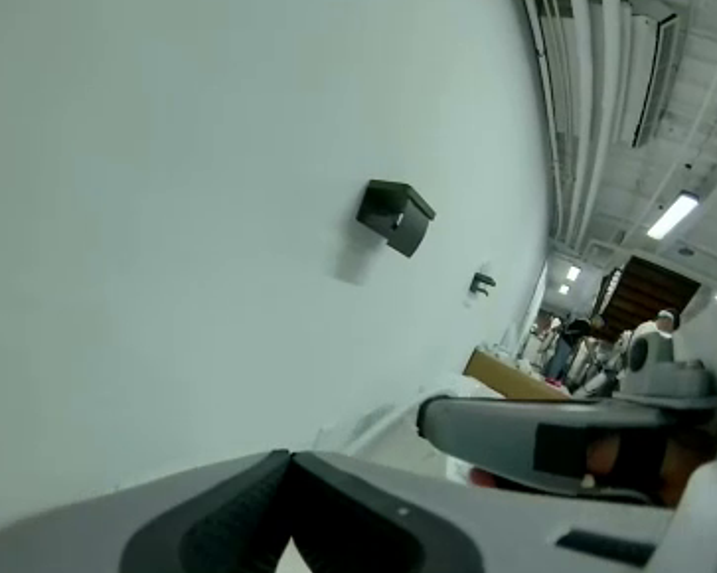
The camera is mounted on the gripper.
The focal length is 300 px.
Q: Could you estimate how far the spot at column 24, row 234 is from the camera? (in meters) No need to be exact.
A: 0.21 m
Q: How far from the spot at column 437, row 344 is the spot at column 24, row 234? (in meters) No need to be exact.
A: 1.55 m
Q: Depth estimate for the spot at column 259, row 50, please. (in meters) No need to be exact.
A: 0.38 m
Q: the camera and the spot at column 473, row 125 more than 2 m apart? (yes/no)
A: no
Q: Does the gap between the lens and the spot at column 437, row 344 exceed 0.8 m? (yes/no)
A: yes
Q: How far is the spot at column 437, row 224 from where the picture was taken? (in meters) No need to be exact.
A: 1.04 m
Q: Please report the distance between the lens and the spot at column 477, row 327. (in meters) No need to be exact.
A: 2.13 m
